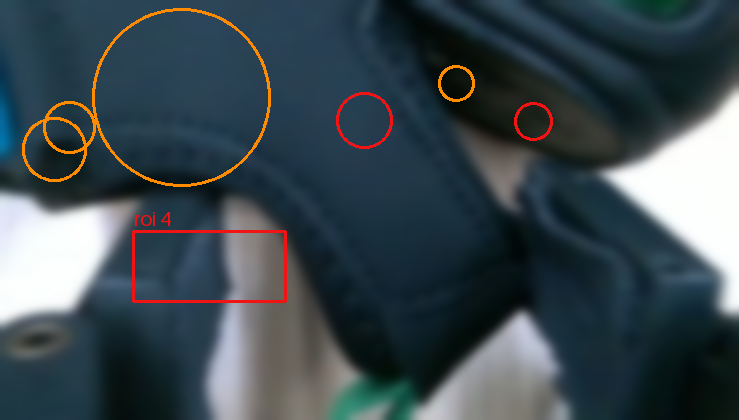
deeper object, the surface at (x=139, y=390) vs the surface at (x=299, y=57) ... the surface at (x=299, y=57)
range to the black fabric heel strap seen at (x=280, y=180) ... 9.8cm
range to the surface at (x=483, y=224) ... 9.1cm
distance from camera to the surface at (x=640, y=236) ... 7.8cm
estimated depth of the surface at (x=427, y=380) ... 10.8cm
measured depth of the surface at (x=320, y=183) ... 9.9cm
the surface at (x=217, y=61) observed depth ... 9.7cm
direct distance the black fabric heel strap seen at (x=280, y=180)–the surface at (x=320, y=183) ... 0.6cm
